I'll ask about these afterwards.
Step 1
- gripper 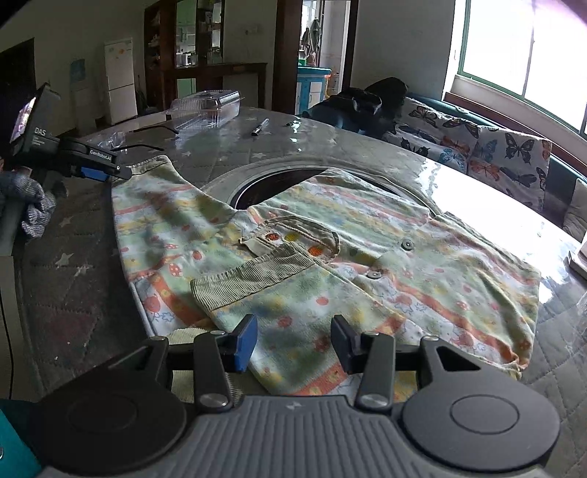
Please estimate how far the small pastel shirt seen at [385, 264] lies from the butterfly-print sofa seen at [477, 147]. About 1.73 m
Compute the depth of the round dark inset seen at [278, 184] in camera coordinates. About 0.36 m
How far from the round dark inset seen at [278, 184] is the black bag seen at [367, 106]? About 1.35 m
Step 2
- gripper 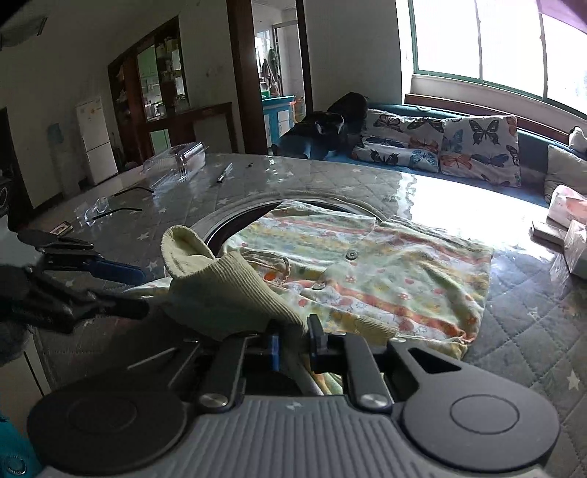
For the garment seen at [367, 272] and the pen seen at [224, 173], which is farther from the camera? The pen
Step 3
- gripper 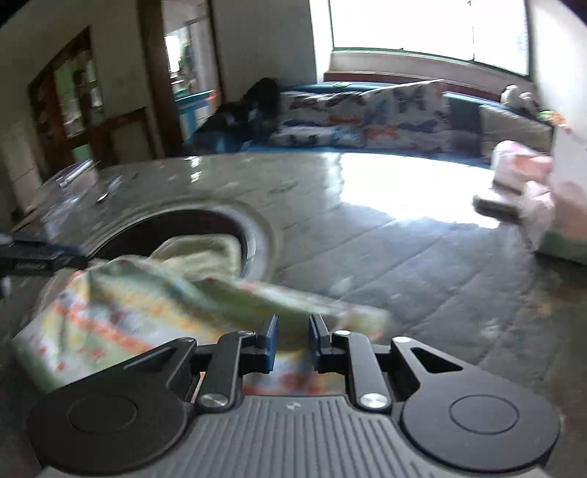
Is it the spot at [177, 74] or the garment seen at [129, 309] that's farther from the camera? The spot at [177, 74]
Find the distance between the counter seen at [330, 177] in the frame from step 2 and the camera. About 0.55 m
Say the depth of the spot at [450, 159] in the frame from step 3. About 1.34 m
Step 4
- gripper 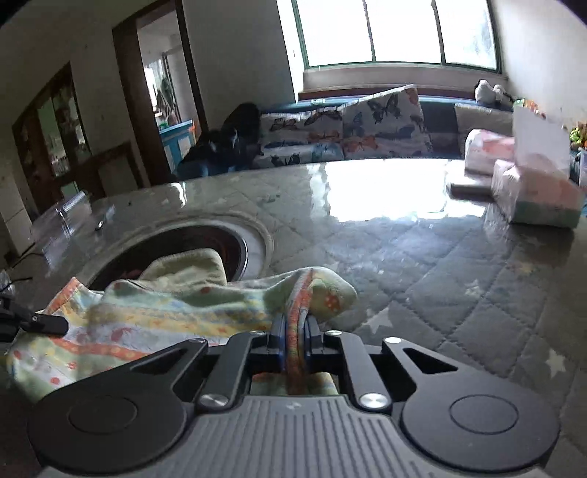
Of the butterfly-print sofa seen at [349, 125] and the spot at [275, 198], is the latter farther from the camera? No
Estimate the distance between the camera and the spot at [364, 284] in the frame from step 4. About 0.22 m
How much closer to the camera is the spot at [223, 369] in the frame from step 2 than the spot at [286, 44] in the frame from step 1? 2.05 m
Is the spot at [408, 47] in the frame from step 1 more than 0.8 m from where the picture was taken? Yes
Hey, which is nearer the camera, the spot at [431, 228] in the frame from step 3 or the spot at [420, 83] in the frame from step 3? The spot at [431, 228] in the frame from step 3
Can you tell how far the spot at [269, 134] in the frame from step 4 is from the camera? About 1.77 m
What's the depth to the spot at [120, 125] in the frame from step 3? About 2.12 m
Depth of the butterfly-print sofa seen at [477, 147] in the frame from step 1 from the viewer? About 1.37 m
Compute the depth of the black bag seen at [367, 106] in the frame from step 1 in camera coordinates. About 1.37 m
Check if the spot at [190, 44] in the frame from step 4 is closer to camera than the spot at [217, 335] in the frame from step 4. No
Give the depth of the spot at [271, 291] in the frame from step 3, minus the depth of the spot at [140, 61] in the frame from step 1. -3.12 m
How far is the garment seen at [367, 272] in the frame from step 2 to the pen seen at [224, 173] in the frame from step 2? About 0.46 m
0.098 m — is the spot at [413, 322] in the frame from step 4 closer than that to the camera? No
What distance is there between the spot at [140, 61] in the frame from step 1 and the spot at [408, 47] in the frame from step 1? About 4.45 m
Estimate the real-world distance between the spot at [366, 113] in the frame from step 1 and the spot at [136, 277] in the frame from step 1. About 1.54 m
